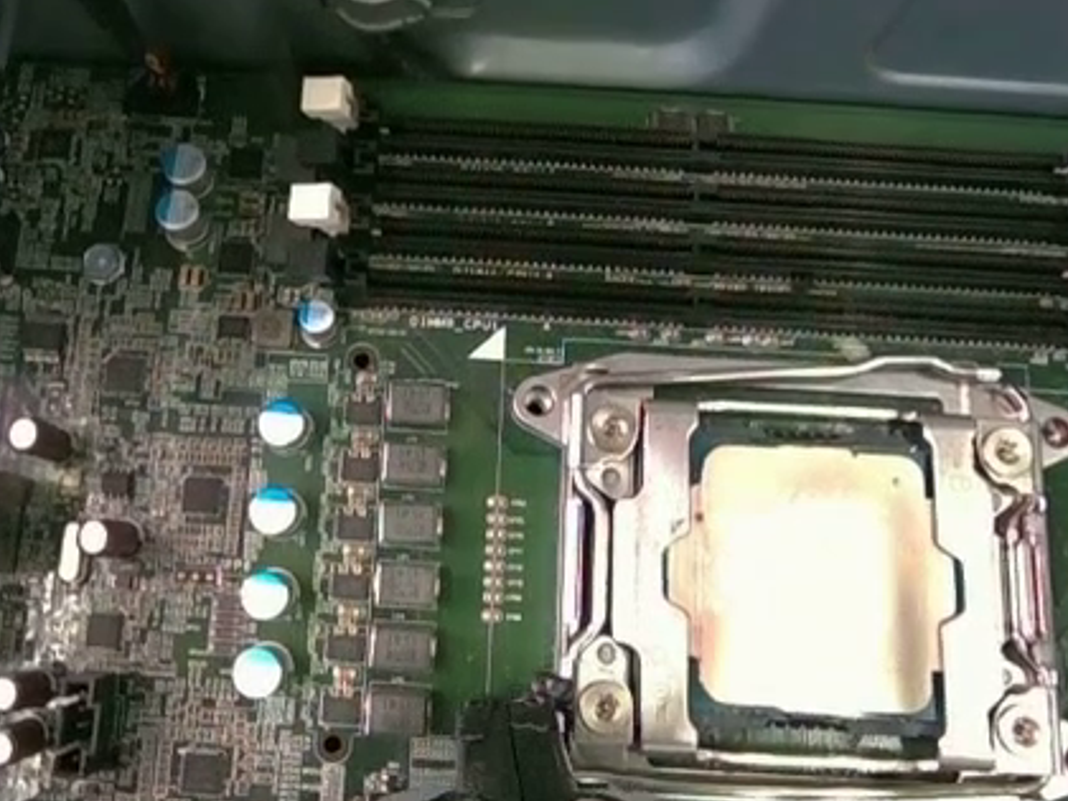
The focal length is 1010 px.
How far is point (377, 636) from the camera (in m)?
0.169
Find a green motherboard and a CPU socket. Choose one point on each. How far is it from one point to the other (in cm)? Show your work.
Green motherboard: at (158, 362), depth ≈ 18.5 cm
CPU socket: at (802, 601), depth ≈ 16.8 cm
Difference across the image ≈ 11.9 cm
Depth difference = 18.5 − 16.8 = 1.7 cm
Distance = √(difference across the image² + depth difference²) = √(11.9² + 1.7²) = 12.0 cm
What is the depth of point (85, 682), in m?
0.163
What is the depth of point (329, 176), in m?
0.179
